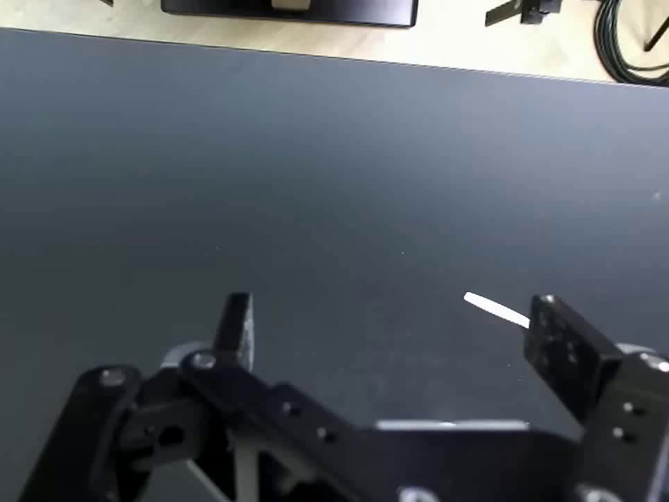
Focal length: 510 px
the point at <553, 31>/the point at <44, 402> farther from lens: The point at <553, 31>
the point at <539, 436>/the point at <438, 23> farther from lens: The point at <438, 23>
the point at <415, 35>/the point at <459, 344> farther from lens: The point at <415, 35>
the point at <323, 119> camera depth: 57.2 centimetres
